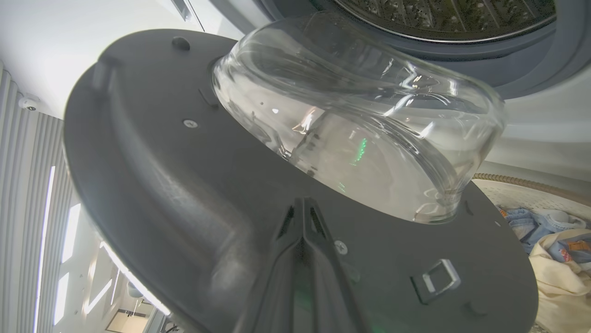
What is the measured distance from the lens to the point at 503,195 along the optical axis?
0.408 meters

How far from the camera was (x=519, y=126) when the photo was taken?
0.275 meters

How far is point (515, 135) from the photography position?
0.941 ft

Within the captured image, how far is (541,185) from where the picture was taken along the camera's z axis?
12.37 inches

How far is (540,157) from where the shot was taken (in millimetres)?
329

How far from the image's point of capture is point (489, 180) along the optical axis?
0.397 m
